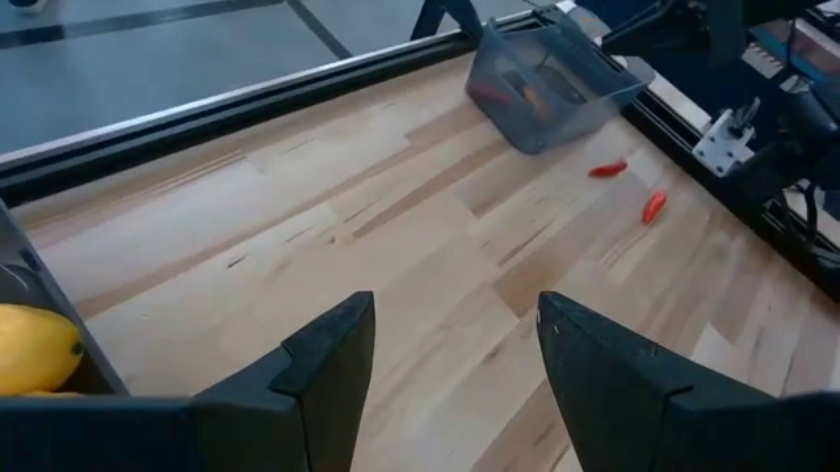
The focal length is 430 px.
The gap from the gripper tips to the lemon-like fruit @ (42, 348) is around 219 mm.
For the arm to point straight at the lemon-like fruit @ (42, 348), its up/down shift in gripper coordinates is 64 mm down.
